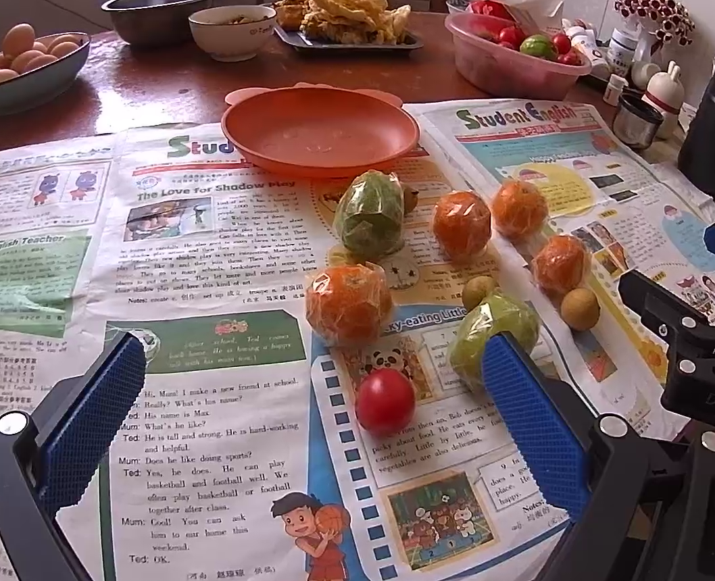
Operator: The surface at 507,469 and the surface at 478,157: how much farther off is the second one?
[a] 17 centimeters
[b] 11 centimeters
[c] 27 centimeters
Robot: [a] 17 centimeters
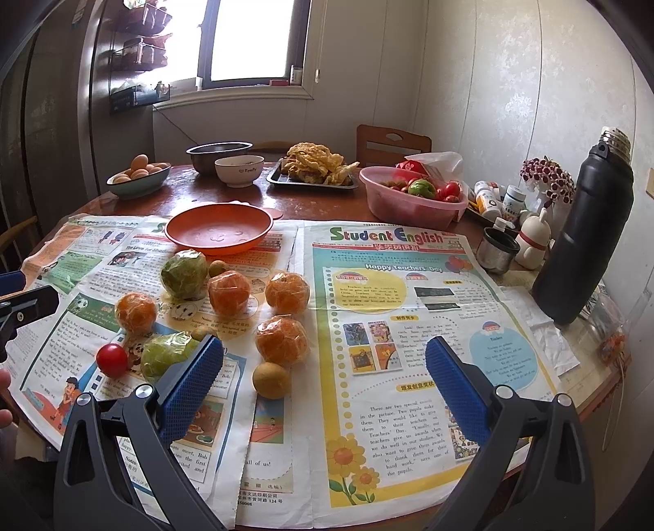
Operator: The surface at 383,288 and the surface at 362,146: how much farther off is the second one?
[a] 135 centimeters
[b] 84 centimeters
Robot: [b] 84 centimeters
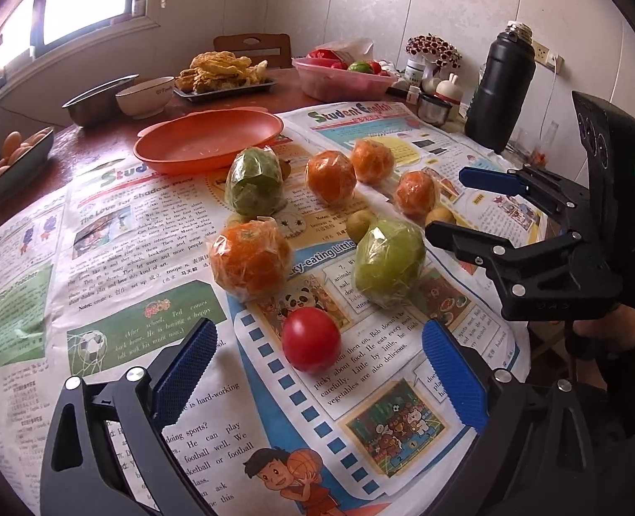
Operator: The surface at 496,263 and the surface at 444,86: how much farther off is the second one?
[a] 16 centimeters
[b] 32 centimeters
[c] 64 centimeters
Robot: [b] 32 centimeters
